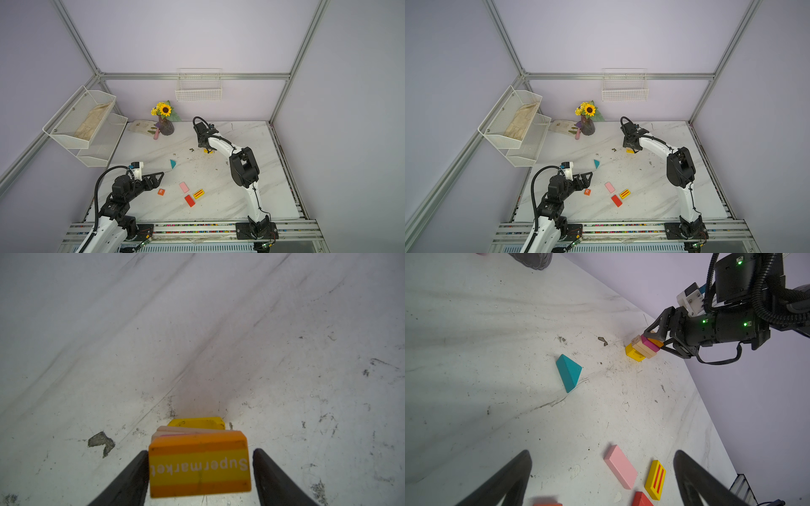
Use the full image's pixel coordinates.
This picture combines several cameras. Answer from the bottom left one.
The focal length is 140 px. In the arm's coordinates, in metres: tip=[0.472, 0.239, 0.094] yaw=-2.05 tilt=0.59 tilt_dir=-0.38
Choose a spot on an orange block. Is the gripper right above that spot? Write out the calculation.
Orange block: pixel (199, 467)
Going straight down, the gripper lands at: (198, 456)
Gap right in the image ≈ 0.001 m
Gap up in the image ≈ 0.000 m
Image right, in the arm's axes = (cos(yaw), sin(yaw)) = (cos(-2.05), sin(-2.05)) = (-0.461, -0.887)
Image up, in the arm's axes = (-sin(yaw), cos(yaw)) = (0.887, -0.461)
Move = gap right × image right + gap up × image up = 0.001 × (-0.461, -0.887) + 0.000 × (0.887, -0.461) = (0.000, -0.001) m
New position = tip + move = (0.472, 0.239) + (0.000, -0.001) = (0.472, 0.238) m
Length of the move = √(0.000² + (-0.001)²) = 0.001 m
Lined up (within 0.02 m)? 0.001 < 0.02, so yes
